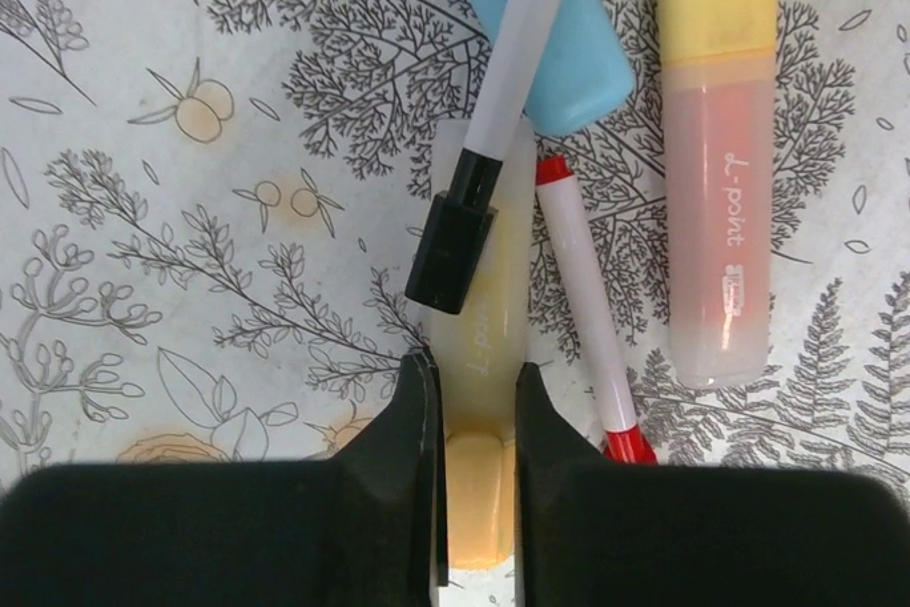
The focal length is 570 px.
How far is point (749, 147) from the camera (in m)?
0.122
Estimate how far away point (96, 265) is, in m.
0.143
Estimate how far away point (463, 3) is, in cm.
12.8
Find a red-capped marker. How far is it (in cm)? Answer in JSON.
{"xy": [556, 183], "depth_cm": 13.3}
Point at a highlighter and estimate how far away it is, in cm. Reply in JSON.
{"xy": [717, 5], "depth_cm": 11.3}
